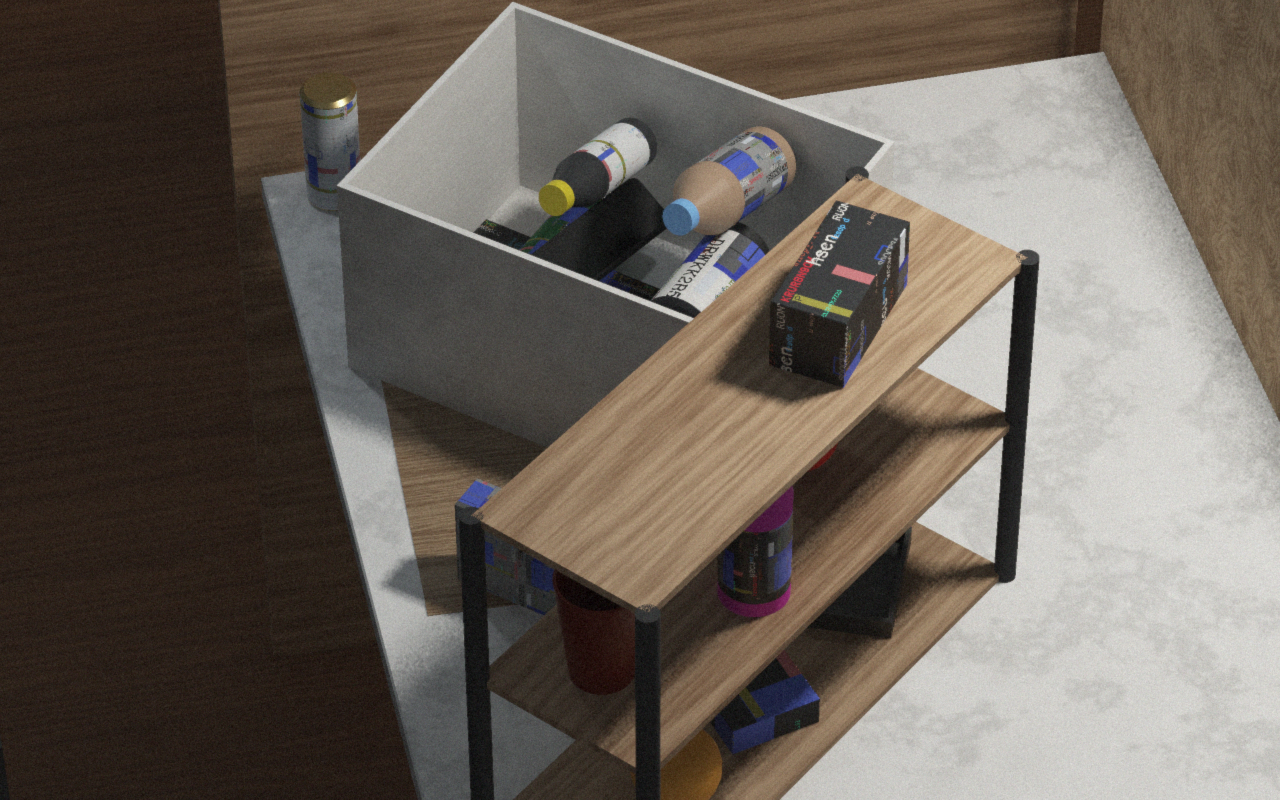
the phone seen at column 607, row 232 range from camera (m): 4.23
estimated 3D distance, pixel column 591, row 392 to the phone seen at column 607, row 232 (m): 0.19
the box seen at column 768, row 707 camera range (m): 3.91
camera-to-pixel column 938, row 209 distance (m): 4.42
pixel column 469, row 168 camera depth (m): 4.33
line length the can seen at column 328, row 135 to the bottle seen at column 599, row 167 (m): 0.30
